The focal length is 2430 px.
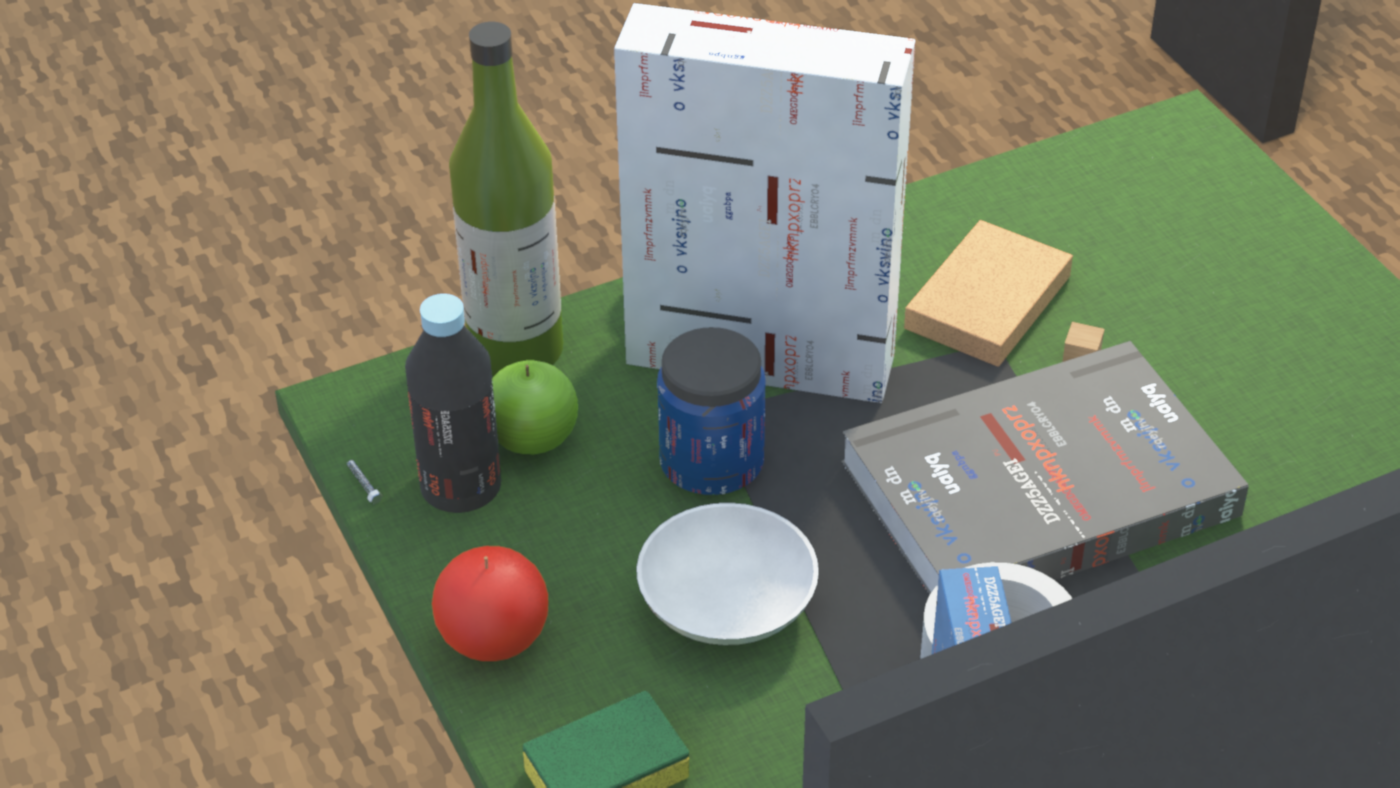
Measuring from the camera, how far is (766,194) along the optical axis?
1.758 metres

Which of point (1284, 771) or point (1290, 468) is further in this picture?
point (1290, 468)

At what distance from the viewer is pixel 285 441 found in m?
3.067

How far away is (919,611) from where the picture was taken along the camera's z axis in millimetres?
1724

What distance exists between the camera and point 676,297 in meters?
1.848

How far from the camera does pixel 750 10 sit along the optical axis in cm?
372.9

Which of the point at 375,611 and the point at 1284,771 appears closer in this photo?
the point at 1284,771

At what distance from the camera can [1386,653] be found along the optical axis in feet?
3.476

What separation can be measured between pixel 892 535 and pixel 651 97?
36.3cm

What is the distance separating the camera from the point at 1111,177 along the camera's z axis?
2074mm

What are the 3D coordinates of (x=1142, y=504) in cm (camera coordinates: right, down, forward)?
(31.9, 8.0, 175.3)

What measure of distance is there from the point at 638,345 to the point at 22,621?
125.7 centimetres

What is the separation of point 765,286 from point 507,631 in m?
0.345

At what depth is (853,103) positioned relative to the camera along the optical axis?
168.4 centimetres

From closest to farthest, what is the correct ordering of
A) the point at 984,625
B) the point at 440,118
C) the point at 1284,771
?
the point at 1284,771 → the point at 984,625 → the point at 440,118

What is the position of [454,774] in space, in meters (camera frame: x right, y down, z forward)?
(-0.272, 0.421, 2.692)

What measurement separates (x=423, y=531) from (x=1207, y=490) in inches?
22.51
